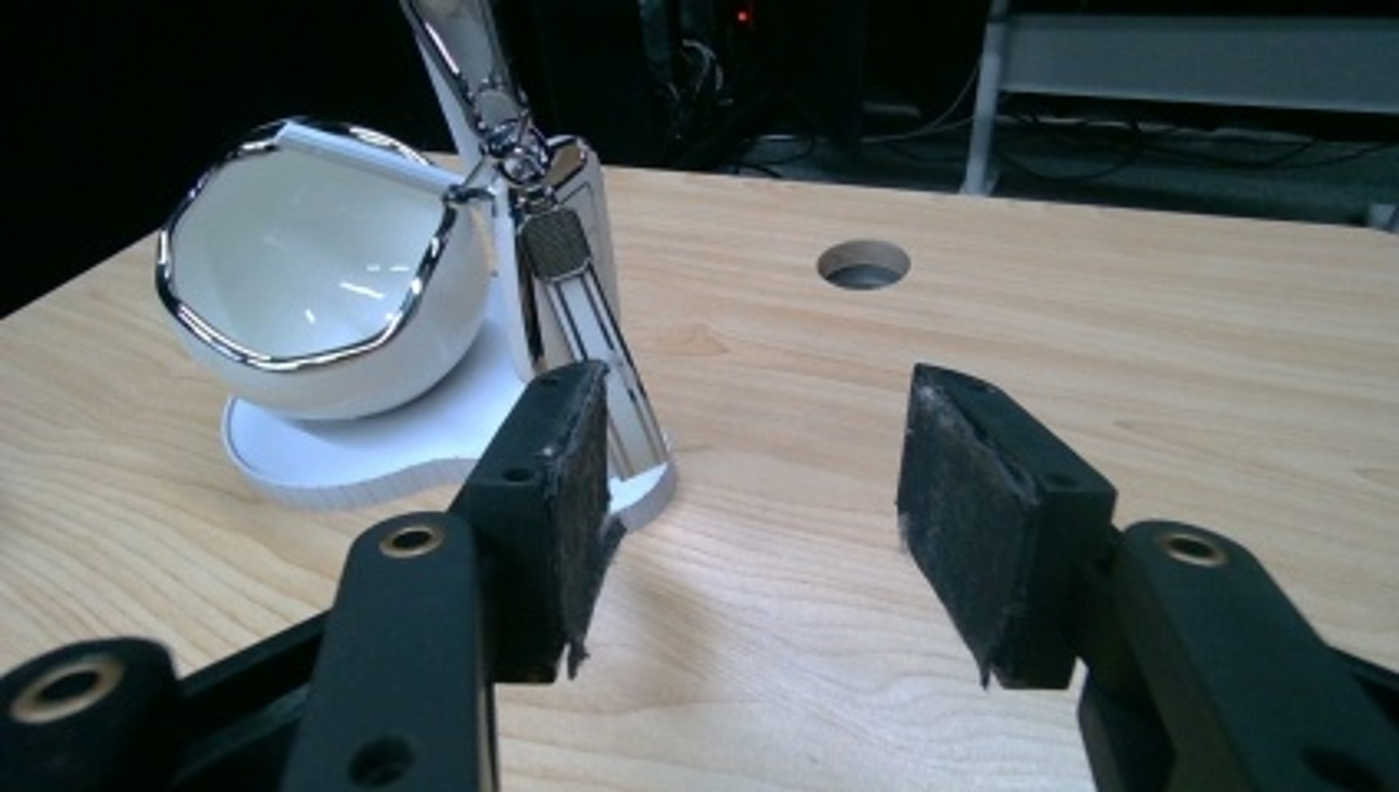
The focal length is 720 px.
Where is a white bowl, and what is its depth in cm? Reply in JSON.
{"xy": [321, 262], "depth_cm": 35.2}
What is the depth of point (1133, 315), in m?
0.33
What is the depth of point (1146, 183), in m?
1.60
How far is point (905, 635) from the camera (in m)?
0.24
